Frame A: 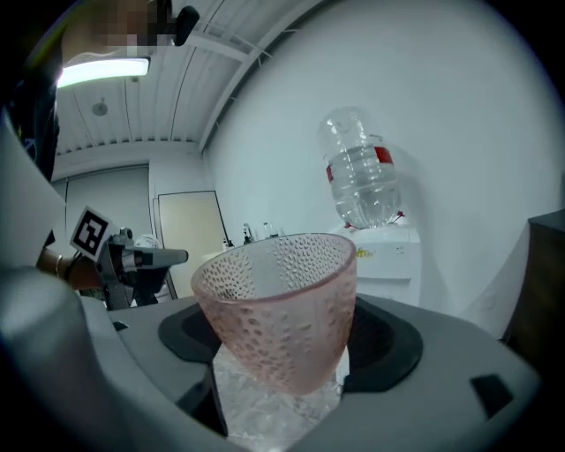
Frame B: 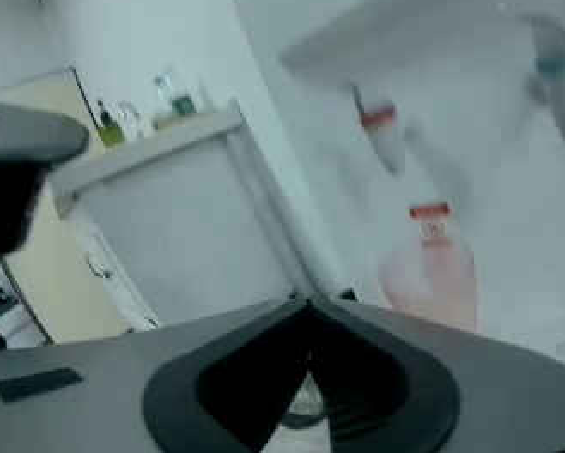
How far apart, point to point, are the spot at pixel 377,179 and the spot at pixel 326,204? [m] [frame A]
About 0.452 metres, straight-line.
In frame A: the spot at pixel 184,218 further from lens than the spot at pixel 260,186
yes
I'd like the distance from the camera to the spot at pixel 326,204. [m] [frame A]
Roughly 0.797 metres.
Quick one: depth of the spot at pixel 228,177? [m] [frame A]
1.647 metres, roughly.
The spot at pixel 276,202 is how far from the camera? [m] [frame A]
Around 1.103 metres.
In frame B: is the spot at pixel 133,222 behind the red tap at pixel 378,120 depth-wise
yes
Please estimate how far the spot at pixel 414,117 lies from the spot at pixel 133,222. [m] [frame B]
About 0.566 metres.
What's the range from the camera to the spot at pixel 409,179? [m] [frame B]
The depth is 0.210 metres.
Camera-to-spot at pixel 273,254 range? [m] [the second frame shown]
0.845 metres, roughly.
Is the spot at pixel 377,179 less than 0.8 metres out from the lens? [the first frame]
yes
